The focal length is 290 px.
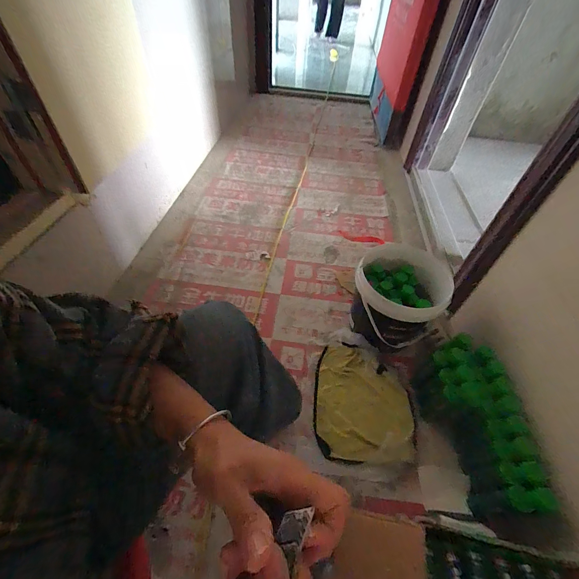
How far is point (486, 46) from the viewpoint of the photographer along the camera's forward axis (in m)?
1.31

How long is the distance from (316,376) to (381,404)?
205 mm

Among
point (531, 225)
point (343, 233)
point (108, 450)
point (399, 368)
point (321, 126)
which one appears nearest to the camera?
point (108, 450)

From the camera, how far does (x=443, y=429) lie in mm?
770

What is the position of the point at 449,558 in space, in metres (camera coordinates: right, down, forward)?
(0.279, 0.467, 0.506)

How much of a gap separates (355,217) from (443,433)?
1059mm

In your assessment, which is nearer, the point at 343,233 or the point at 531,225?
the point at 531,225

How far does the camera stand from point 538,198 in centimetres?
72.7

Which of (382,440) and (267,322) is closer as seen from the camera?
(382,440)

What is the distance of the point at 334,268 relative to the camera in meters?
1.24

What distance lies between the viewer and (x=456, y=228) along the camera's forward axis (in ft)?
4.86

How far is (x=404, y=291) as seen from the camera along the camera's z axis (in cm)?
90.5

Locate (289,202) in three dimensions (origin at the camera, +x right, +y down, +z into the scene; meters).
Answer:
(-0.001, -0.479, 1.605)

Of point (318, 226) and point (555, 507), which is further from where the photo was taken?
point (318, 226)

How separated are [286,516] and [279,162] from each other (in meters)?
2.05

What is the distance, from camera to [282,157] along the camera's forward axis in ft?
6.58

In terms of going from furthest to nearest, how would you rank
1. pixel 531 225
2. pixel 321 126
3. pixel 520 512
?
1. pixel 321 126
2. pixel 531 225
3. pixel 520 512

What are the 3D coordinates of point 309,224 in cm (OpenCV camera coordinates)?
(9.9, -32.3, 145.4)

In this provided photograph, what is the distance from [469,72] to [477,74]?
0.200 ft

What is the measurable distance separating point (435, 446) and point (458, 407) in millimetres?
119

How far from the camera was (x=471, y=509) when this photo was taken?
65.4cm

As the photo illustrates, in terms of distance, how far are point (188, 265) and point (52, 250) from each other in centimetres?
46.8

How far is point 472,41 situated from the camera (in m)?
1.26
